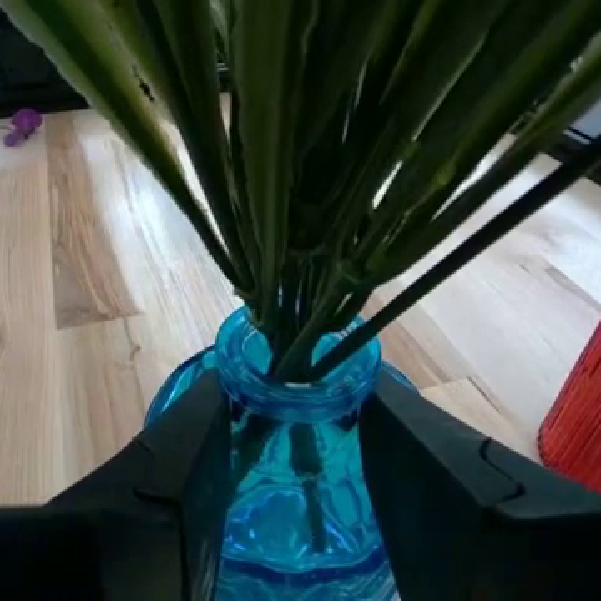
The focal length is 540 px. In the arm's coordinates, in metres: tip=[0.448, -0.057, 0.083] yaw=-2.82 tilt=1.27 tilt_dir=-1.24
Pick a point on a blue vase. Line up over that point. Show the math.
Blue vase: at (289, 451)
Where the gripper would land: (282, 599)
Error right in the image: about -0.003 m
Error up in the image: about -0.015 m, after correcting for the viewing angle (in raw pixels, the point is above the landing spot)
Image right, in the arm's axes = (cos(yaw), sin(yaw)) = (cos(-2.82), sin(-2.82)) = (-0.949, -0.316)
Image up, in the arm's axes = (-sin(yaw), cos(yaw)) = (0.316, -0.949)
Move = error right * image right + error up * image up = -0.003 * (-0.949, -0.316) + (-0.015) * (0.316, -0.949) = (-0.002, 0.015) m
Goal = tip + move = (0.448, -0.057) + (-0.002, 0.015) = (0.446, -0.042) m
Distance to move = sqrt((-0.002)^2 + 0.015^2) = 0.015 m
Lined up before the move (within 0.02 m)? 0.015 < 0.02, so yes
